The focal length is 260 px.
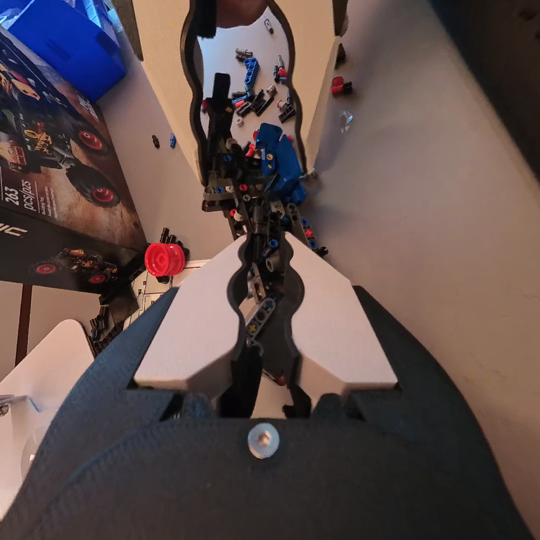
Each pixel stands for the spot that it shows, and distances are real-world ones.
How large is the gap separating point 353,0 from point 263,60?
0.10 metres

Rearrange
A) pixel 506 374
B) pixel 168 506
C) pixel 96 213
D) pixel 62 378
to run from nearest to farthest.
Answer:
pixel 168 506, pixel 506 374, pixel 96 213, pixel 62 378

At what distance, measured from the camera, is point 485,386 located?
15.6cm

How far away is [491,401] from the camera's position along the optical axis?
15.4 centimetres

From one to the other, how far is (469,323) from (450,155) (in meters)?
0.12

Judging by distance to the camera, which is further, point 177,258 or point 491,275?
point 177,258

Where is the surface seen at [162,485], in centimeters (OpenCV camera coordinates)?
(-1.8, 3.6, 4.4)

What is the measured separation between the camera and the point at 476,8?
0.18 m

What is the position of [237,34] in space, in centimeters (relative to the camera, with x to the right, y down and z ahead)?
(-3.9, -27.2, 28.5)

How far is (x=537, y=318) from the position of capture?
0.15m

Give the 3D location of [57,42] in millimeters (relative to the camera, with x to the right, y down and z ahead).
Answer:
(-245, -263, 281)

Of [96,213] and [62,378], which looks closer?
[96,213]

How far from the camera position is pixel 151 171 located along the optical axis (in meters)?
0.29

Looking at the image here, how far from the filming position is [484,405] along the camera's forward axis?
15.4 centimetres

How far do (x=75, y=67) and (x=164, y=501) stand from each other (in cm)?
45.7

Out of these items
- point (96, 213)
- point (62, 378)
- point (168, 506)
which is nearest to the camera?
point (168, 506)

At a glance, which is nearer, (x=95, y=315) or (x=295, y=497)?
(x=295, y=497)

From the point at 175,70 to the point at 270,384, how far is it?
20.3 centimetres

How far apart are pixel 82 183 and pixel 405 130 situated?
0.28m

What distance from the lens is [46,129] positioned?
221mm

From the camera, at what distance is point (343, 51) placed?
22.6 cm

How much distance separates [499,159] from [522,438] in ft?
0.56

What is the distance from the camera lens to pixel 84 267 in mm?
224
